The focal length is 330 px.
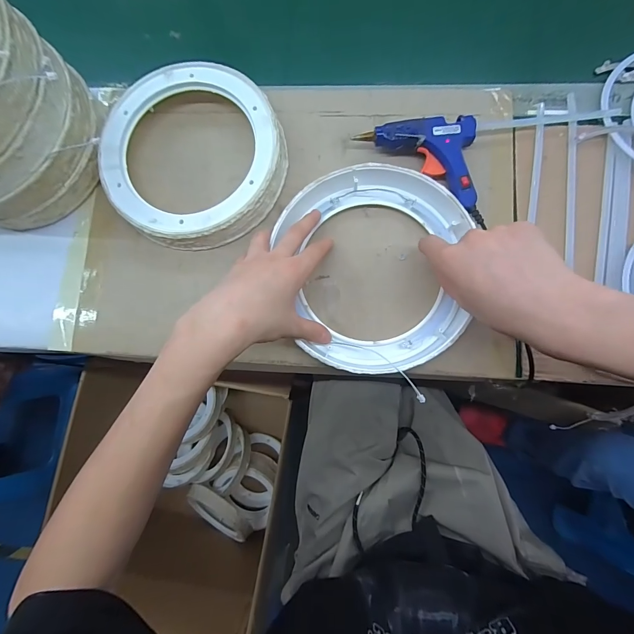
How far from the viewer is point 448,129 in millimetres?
355

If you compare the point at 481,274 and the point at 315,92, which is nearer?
the point at 481,274

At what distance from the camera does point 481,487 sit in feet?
1.291

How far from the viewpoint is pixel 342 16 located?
0.711 meters

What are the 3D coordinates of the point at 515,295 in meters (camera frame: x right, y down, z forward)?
(0.148, -0.016, 0.246)

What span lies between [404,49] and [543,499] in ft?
4.158

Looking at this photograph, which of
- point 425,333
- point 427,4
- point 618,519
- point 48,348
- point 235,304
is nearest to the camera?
point 235,304

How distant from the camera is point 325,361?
32.7 cm

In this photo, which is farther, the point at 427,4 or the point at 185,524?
the point at 185,524

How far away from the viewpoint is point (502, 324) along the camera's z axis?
25.5 cm

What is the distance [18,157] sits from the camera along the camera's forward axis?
315 mm

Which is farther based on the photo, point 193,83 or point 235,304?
point 193,83

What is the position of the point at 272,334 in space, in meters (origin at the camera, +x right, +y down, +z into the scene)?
(-0.037, 0.014, 0.276)

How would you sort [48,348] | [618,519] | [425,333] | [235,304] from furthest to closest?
1. [618,519]
2. [48,348]
3. [425,333]
4. [235,304]

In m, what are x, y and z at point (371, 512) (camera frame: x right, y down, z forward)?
(0.067, 0.241, 0.404)

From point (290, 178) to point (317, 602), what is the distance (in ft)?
1.568

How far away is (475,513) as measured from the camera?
39.1 cm

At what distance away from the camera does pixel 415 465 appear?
41.2 cm

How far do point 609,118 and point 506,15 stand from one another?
1.736 ft

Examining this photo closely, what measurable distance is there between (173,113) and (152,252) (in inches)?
7.22

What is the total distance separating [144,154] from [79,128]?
6.5 centimetres

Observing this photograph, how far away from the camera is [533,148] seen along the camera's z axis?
0.367 meters

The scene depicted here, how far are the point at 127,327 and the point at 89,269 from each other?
0.297ft
